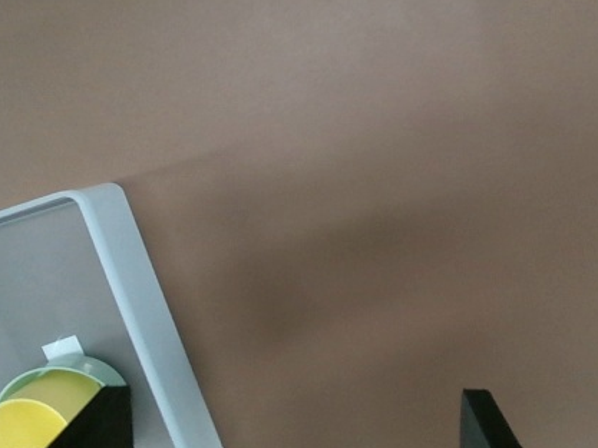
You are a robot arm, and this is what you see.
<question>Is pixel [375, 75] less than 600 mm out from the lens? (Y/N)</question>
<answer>Y</answer>
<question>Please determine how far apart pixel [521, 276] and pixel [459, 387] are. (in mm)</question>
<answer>approx. 130 mm</answer>
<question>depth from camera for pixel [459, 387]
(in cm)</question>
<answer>approx. 56.3 cm</answer>
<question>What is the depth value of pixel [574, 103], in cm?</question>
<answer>approx. 48.1 cm</answer>
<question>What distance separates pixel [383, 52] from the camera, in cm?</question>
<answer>approx. 47.7 cm</answer>
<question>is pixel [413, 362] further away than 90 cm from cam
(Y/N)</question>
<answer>N</answer>
